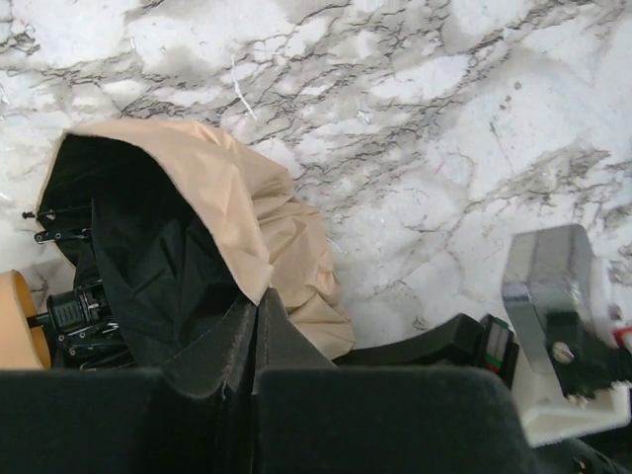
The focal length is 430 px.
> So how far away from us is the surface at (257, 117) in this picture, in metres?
0.262 metres.
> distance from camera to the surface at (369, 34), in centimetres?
The camera is 27.8 centimetres from the surface at (369, 34).
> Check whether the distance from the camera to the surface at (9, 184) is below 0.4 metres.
yes
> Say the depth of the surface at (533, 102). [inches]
Looks like 12.8 inches.
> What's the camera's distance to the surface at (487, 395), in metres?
I'd say 0.034 metres.
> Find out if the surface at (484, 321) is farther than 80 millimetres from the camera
yes
